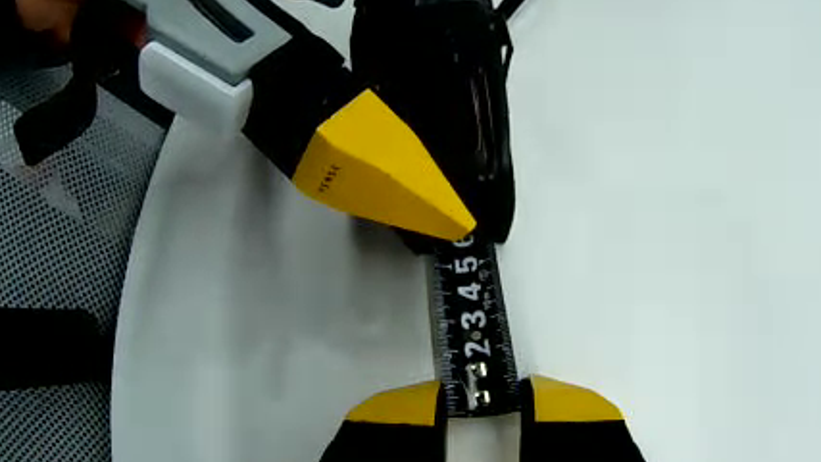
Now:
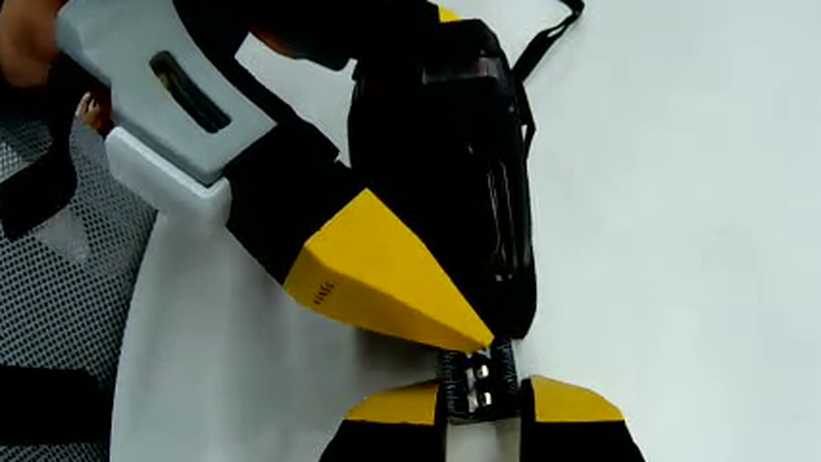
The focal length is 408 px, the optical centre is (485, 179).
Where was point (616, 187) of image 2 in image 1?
[592, 116]
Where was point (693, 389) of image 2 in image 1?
[668, 301]
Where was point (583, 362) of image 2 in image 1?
[563, 272]
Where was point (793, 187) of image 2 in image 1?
[764, 125]
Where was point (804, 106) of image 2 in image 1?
[778, 55]
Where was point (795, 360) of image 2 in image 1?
[767, 282]
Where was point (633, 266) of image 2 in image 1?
[609, 186]
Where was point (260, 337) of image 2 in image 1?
[257, 262]
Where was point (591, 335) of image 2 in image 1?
[569, 247]
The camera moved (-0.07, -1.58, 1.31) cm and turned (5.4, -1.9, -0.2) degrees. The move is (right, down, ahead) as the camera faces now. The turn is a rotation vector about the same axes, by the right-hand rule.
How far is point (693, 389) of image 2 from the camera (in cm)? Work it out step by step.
Match in image 1: (668, 301)
Lens distortion: too large to triangulate
Estimated depth: about 11.7 cm
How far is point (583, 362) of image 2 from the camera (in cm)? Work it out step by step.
Match in image 1: (563, 272)
Lens distortion: too large to triangulate
Estimated depth: about 12.9 cm
